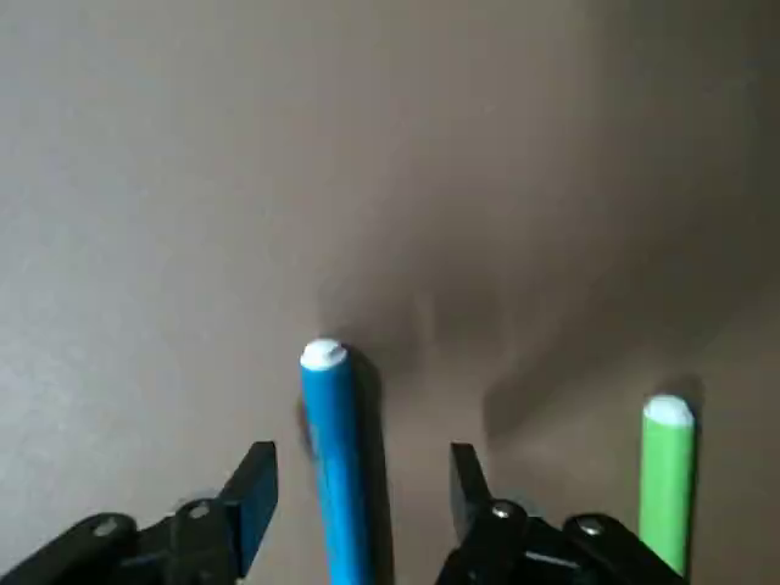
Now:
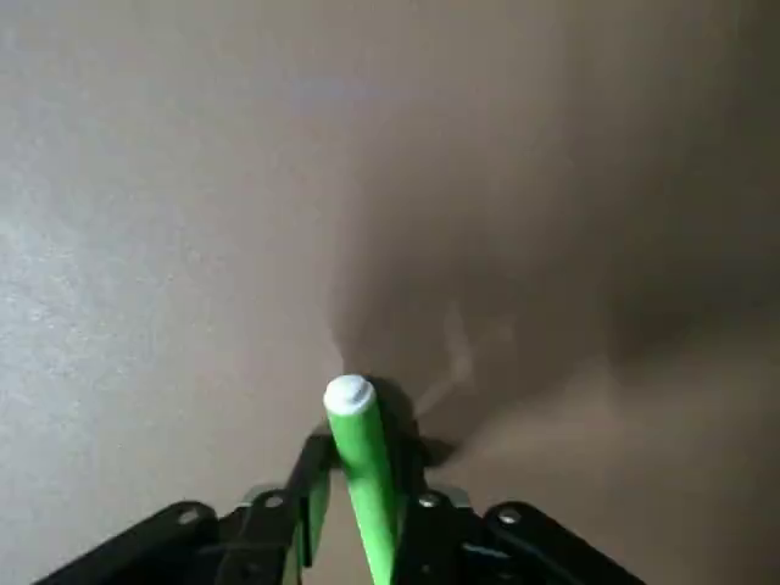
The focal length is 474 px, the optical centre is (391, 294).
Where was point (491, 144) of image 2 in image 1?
out of view
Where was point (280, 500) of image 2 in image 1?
on the gripper
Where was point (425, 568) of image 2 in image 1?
on the gripper
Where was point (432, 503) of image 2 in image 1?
on the gripper
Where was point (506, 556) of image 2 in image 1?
on the gripper
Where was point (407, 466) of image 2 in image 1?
on the gripper
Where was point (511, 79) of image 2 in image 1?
out of view
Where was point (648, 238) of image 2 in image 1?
out of view
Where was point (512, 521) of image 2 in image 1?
on the gripper
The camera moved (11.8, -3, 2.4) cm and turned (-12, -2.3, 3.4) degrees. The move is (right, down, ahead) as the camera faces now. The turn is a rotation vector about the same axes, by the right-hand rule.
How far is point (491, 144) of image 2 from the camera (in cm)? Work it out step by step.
Match in image 1: out of view, so can't triangulate
Estimated depth ≈ 11.5 cm
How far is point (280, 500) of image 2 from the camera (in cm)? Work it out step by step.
Match in image 1: it moves with the camera, so can't triangulate
Estimated depth ≈ 10.8 cm
